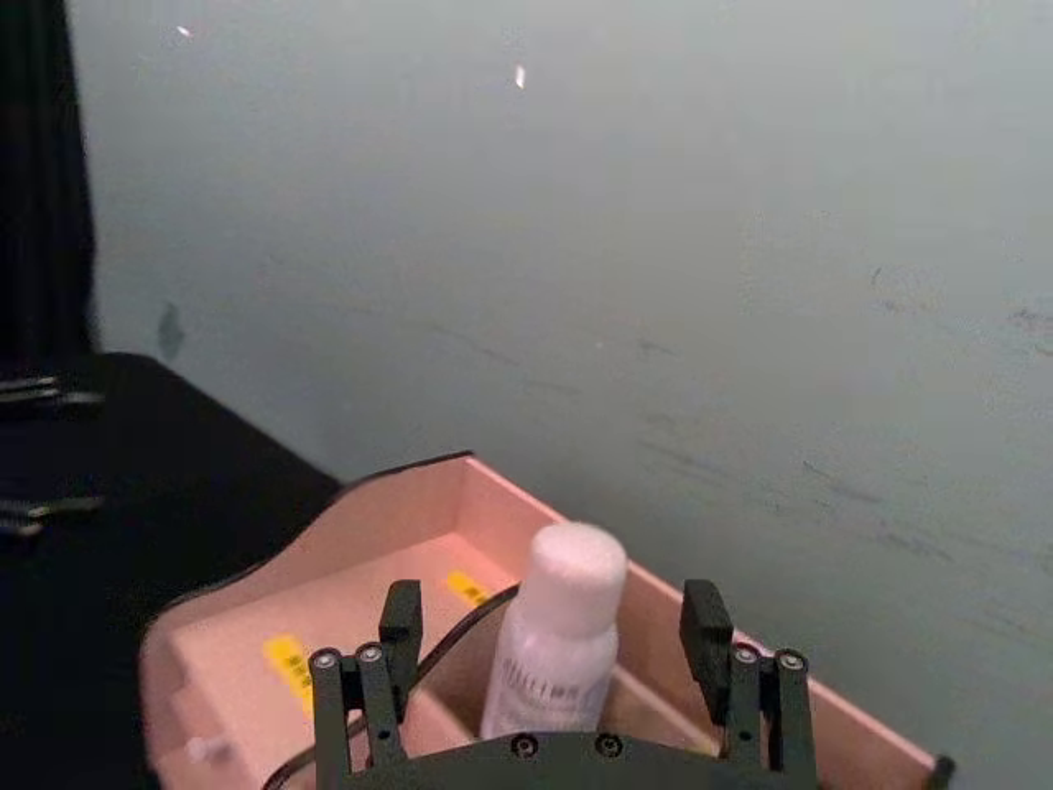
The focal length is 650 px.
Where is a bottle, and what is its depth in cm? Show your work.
Location: (556, 641)
Endpoints: (502, 624), (615, 647)
Span in pixels = √((615 − 502)² + (647 − 624)²) = 115 px
Actual span ≈ 4.1 cm
Depth = focal length × actual span ÷ span in pixels = 650 × 4.1 ÷ 115 = 23.2 cm
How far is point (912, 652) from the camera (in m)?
0.33
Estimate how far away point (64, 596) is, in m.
0.42
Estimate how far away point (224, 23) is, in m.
0.60
